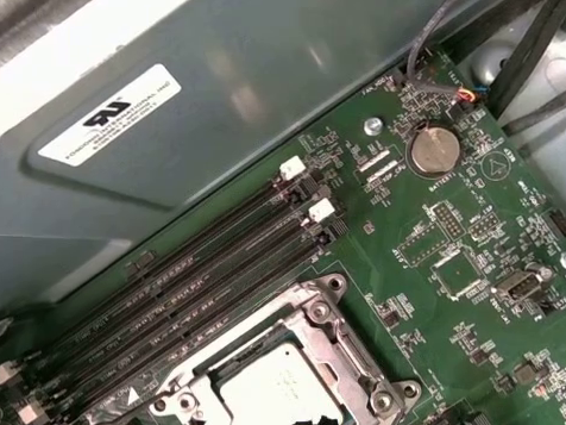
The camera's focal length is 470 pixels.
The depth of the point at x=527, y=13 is 8.7 inches.
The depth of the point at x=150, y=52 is 3.4 inches.
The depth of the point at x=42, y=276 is 6.7 inches.
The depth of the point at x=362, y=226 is 8.0 inches.
